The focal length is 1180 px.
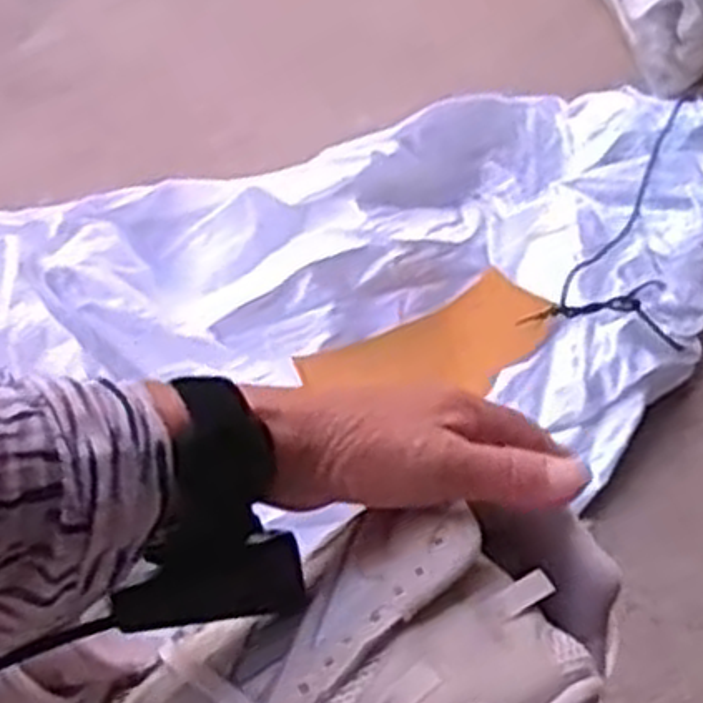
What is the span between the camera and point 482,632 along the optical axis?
422 mm

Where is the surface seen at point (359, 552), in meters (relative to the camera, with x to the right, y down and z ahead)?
(0.004, 0.079, 0.457)

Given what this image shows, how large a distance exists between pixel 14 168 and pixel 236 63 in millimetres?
260

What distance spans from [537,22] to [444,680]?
1.011 metres

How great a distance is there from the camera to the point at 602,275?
1020 millimetres

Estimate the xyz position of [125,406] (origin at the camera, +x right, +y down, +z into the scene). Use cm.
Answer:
(-7.4, 1.9, 39.5)

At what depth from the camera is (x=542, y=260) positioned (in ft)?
3.448

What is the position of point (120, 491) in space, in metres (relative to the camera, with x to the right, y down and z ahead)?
(-0.074, 0.045, 0.384)

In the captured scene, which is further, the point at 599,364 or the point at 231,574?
the point at 599,364

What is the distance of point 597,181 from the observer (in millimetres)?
1117

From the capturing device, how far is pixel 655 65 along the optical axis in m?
1.212

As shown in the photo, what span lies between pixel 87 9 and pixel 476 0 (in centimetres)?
43.7

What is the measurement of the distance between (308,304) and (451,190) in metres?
0.189

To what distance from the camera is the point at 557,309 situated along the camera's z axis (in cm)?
97.3

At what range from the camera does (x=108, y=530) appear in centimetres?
38.2

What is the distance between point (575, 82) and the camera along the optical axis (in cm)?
125.9

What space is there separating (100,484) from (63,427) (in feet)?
0.071

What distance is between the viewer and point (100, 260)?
1.052m

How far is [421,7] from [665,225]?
0.406 m
